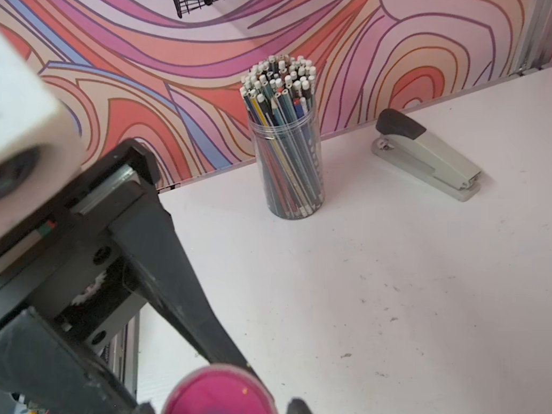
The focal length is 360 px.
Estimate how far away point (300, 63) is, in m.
0.405
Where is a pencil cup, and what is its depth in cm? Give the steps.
Position in the image: (286, 143)
Edges: (261, 171), (319, 163)
Span in the image = sqrt((319 - 261)**2 + (171 - 163)**2) = 59 px
True span ~ 7.5 cm
Depth = focal length * true span / span in the image = 360 * 7.5 / 59 = 45.8 cm
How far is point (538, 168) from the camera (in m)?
0.454
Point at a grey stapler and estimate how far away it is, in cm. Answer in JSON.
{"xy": [407, 146], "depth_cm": 48.8}
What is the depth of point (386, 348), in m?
0.368
